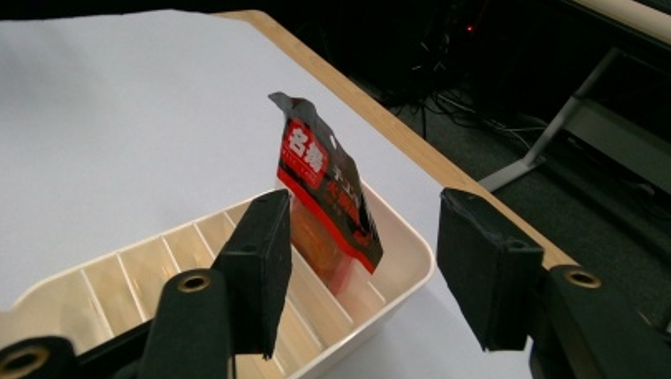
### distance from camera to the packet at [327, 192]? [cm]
21.8 cm

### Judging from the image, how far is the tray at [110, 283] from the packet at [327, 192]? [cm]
16.6 cm

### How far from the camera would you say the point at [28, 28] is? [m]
0.481 m

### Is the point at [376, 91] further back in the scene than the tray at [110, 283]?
Yes

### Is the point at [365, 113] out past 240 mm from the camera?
Yes

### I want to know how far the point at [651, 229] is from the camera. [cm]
157.4 cm

